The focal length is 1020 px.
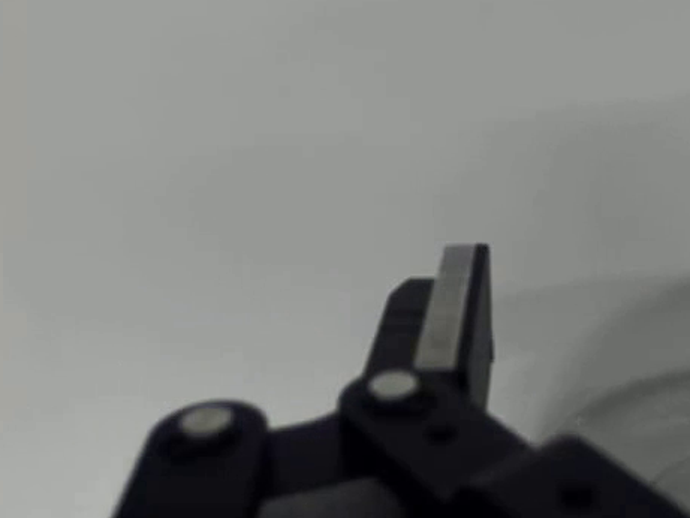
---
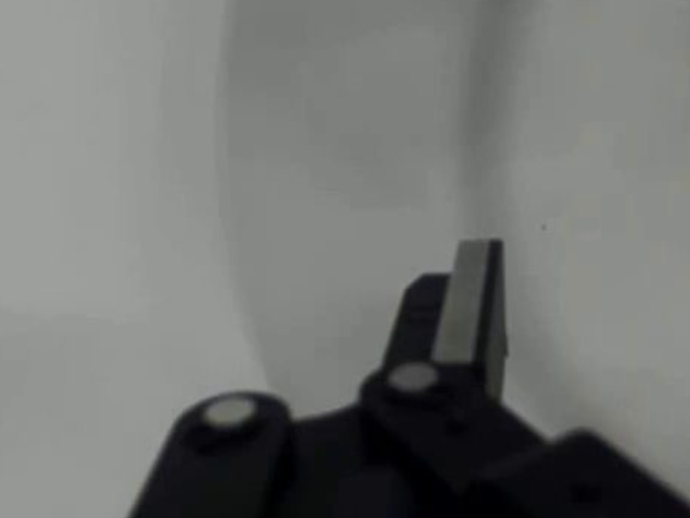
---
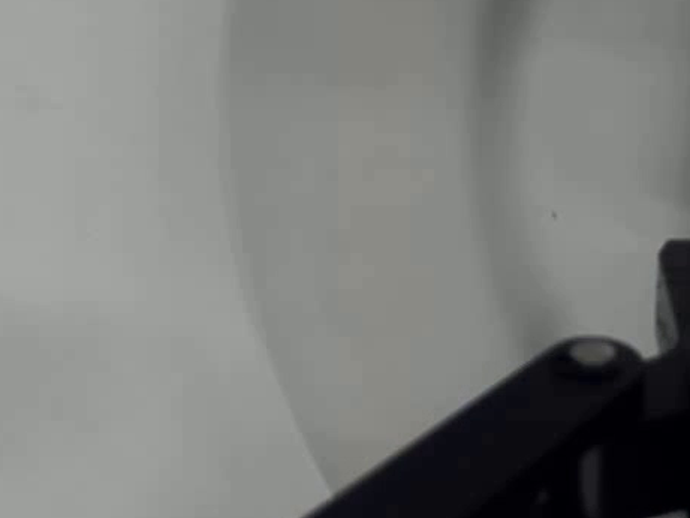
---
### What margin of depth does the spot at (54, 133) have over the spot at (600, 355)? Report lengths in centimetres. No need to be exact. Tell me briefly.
by 10 cm

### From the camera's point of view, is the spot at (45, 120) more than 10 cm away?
Yep.

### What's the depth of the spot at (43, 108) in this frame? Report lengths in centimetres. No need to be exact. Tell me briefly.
It's about 22 cm away.

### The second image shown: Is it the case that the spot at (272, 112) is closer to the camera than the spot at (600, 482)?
Nope.

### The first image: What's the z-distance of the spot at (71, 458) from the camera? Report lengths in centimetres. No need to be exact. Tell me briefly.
40 cm.

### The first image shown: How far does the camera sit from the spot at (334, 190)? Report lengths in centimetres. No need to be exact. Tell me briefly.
The depth is 32 cm.

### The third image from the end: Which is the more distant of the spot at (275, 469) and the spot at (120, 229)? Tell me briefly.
Farther: the spot at (120, 229)

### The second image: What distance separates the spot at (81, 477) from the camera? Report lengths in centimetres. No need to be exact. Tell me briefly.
Roughly 24 cm.

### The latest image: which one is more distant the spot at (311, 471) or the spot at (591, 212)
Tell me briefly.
Probably the spot at (311, 471).

